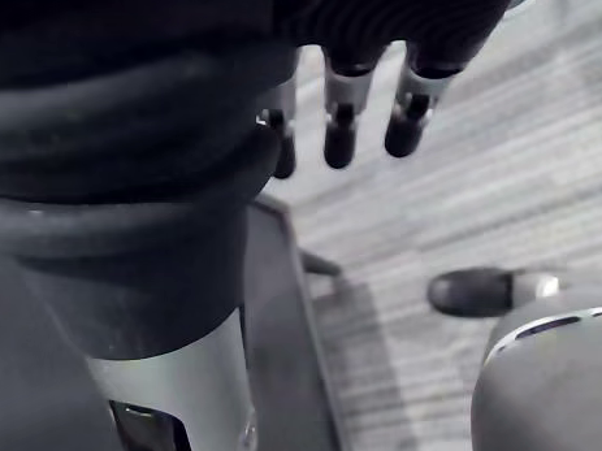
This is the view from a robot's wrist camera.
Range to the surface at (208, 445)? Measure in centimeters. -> 9
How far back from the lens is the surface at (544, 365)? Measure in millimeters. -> 146
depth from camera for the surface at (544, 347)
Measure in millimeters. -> 156
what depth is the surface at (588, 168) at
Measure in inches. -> 20
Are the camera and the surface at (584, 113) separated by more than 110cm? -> No.
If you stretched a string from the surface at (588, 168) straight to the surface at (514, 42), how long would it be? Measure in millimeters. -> 216
